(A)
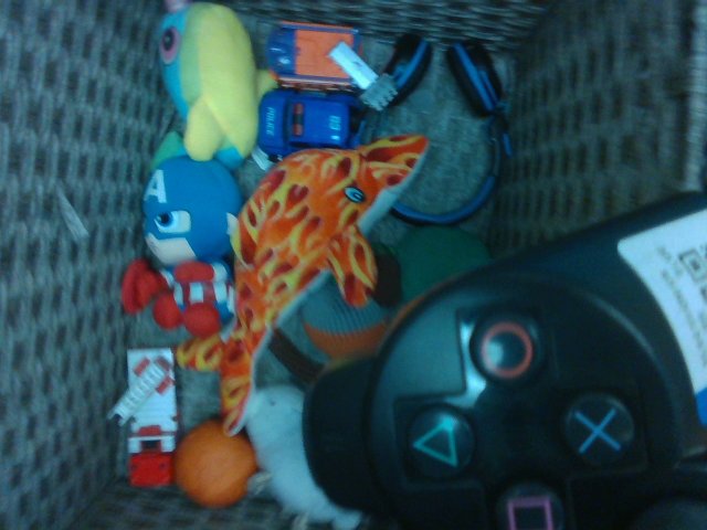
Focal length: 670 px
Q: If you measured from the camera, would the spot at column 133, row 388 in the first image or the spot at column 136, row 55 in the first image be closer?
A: The spot at column 136, row 55 in the first image.
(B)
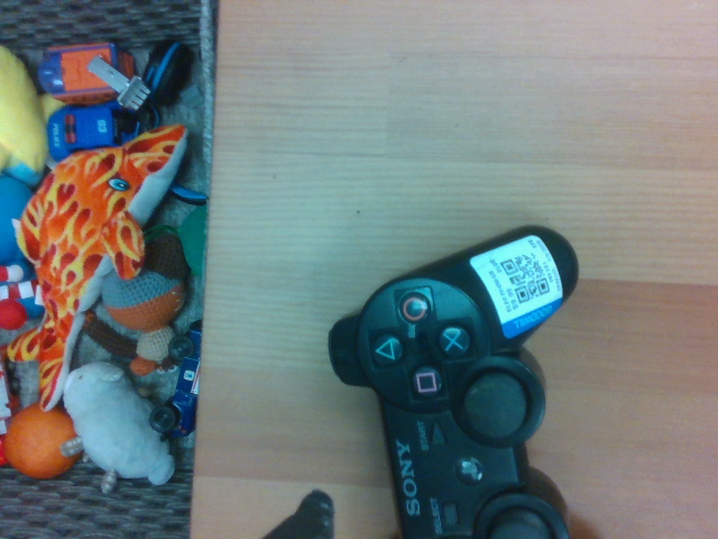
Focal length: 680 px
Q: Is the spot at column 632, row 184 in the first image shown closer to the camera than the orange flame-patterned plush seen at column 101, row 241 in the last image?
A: Yep.
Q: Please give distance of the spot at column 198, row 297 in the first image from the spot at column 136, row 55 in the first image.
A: 7.8 inches.
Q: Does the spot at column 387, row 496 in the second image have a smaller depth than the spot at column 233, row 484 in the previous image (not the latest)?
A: Yep.
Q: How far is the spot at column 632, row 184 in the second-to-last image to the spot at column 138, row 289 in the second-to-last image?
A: 15.5 inches.
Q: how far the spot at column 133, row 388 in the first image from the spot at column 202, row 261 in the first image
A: 5.2 inches.
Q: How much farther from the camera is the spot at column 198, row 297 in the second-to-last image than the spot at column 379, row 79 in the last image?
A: 12.2 inches.
